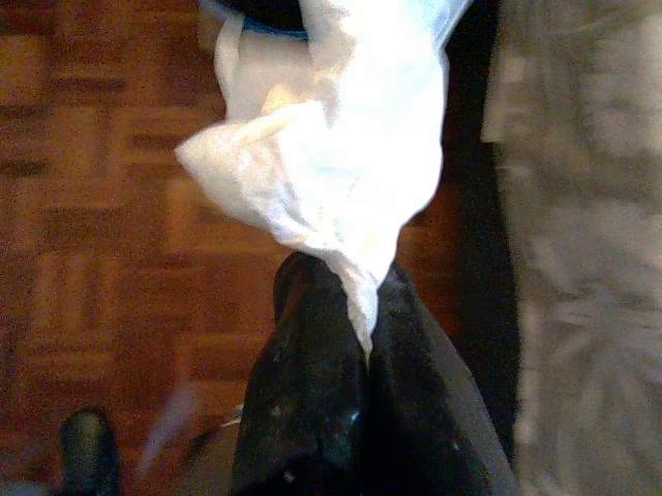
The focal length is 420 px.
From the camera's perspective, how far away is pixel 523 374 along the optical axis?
0.48 meters

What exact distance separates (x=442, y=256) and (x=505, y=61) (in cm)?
36.4

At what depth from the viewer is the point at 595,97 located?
0.35 metres

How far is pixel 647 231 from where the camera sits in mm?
304

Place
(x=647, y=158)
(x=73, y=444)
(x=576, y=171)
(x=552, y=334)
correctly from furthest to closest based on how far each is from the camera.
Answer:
(x=73, y=444), (x=552, y=334), (x=576, y=171), (x=647, y=158)

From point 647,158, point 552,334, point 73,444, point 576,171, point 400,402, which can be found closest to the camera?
point 400,402

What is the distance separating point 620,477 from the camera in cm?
36.4

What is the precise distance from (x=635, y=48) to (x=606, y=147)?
0.243 ft

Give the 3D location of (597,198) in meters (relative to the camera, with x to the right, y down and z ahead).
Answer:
(0.221, -0.040, 0.345)

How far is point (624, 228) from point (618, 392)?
0.486 ft

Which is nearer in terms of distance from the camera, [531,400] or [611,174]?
[611,174]

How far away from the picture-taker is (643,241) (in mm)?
307

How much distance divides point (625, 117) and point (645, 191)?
65 millimetres

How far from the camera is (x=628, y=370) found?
35.0cm

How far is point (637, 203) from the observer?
308mm

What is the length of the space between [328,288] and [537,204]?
41.9cm

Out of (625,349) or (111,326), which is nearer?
(625,349)

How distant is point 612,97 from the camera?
336 mm

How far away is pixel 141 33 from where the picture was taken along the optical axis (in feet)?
2.72

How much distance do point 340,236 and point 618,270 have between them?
35.4 cm

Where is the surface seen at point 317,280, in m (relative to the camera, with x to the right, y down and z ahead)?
(-0.002, 0.005, 0.065)

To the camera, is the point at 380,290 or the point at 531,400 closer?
the point at 380,290

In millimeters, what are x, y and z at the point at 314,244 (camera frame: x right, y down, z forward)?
(-3, 0, 69)
